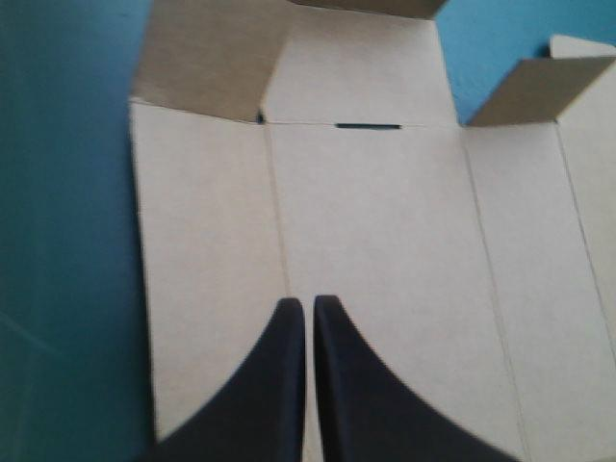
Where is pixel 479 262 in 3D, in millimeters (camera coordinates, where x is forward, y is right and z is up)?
(405, 148, -46)

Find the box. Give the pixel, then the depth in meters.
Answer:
(385, 241), 0.378 meters

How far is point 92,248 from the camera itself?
302 millimetres

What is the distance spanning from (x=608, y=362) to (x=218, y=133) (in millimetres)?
390

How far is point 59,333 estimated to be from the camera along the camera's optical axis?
0.932 ft

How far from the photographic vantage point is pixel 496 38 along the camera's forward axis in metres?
0.468

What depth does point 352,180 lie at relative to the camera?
381 mm

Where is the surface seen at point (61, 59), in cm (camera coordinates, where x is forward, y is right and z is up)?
(32.3, -16.3, 10.0)

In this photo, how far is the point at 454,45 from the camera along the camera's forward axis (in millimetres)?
447

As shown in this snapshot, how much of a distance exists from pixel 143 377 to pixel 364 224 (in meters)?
0.190

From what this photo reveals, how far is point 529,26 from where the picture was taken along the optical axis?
489mm

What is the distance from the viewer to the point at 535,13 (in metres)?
0.497

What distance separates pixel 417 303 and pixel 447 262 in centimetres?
4.6

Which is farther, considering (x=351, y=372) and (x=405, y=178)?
(x=405, y=178)

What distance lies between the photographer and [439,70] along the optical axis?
17.33 inches

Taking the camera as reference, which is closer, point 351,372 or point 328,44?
point 351,372

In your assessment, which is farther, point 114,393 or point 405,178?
point 405,178

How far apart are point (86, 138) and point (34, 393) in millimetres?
158
